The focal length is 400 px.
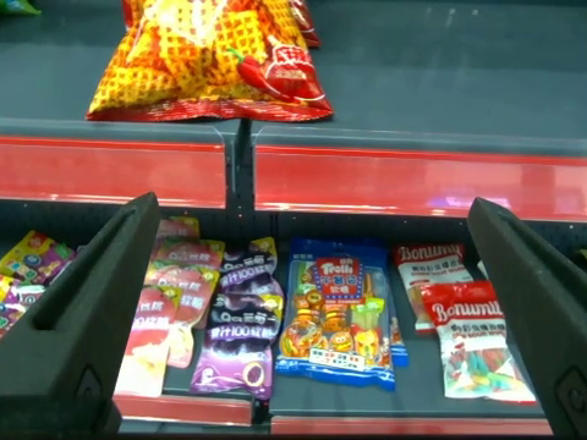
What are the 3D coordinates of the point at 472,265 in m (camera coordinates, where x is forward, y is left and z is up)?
(0.637, -0.285, -0.073)

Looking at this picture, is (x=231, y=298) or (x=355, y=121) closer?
(x=355, y=121)

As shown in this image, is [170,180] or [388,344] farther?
[388,344]

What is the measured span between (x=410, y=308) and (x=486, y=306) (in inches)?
4.18

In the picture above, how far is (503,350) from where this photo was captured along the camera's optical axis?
0.536 metres

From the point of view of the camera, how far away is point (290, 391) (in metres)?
0.500

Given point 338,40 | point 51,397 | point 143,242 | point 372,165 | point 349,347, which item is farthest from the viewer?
point 349,347

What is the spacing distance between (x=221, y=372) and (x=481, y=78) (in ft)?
1.415

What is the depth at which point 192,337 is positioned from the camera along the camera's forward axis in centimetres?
53.4

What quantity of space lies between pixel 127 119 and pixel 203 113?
0.149 ft

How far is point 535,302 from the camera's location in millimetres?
91

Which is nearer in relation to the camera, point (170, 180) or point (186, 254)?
point (170, 180)

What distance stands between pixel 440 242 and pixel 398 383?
25.2 centimetres

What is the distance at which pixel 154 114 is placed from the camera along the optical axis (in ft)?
0.786

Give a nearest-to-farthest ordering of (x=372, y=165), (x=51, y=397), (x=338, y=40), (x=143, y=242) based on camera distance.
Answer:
(x=51, y=397) → (x=143, y=242) → (x=372, y=165) → (x=338, y=40)

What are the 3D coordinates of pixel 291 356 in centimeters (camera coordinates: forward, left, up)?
(52.2, 0.2, -17.9)

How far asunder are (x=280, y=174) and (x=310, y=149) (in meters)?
0.022

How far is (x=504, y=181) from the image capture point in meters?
0.245

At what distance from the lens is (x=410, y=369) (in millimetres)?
527

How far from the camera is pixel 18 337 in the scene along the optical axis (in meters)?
0.072

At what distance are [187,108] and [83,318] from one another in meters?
0.187

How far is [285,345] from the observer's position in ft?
1.745

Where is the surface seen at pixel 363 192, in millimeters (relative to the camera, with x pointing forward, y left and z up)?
(244, -43, 17)
